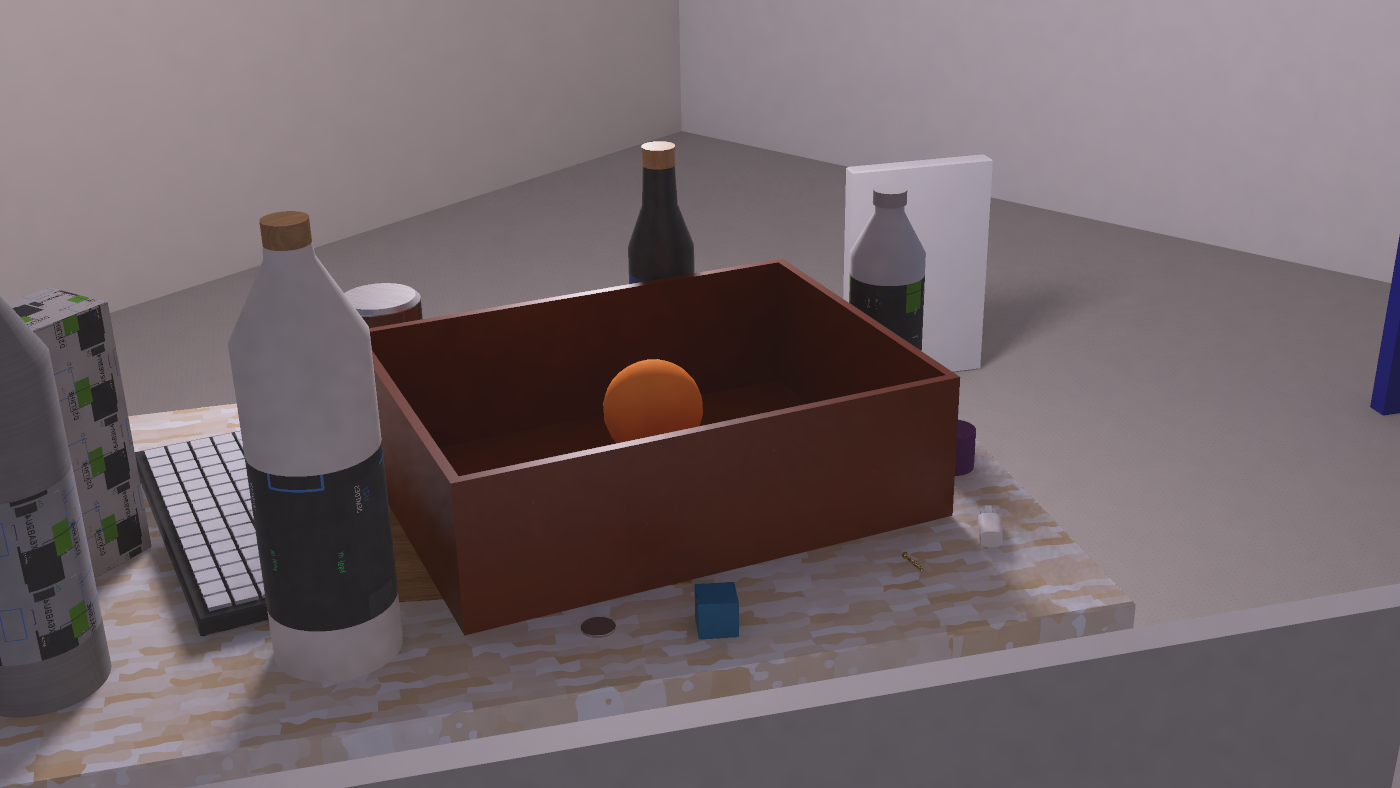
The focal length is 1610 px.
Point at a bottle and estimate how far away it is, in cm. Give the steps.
Location: (314, 464)
Edges: (280, 212), (349, 679)
Span in pixels = √((349 - 280)² + (679 - 212)²) = 472 px
Real span ≈ 31.7 cm
Distance = focal length × real span / span in pixels = 1610 × 31.7 / 472 = 108.1 cm
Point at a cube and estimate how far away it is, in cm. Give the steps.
Location: (716, 610)
Edges: (715, 583), (718, 637)
Span in pixels = √((718 - 715)² + (637 - 583)²) = 54 px
Real span ≈ 3.7 cm
Distance = focal length × real span / span in pixels = 1610 × 3.7 / 54 = 110.3 cm
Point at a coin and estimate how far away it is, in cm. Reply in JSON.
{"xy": [598, 627], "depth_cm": 113.3}
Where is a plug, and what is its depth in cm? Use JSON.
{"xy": [990, 527], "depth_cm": 122.9}
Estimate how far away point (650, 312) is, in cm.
143.0
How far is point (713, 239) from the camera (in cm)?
465.0
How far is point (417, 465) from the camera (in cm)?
116.9
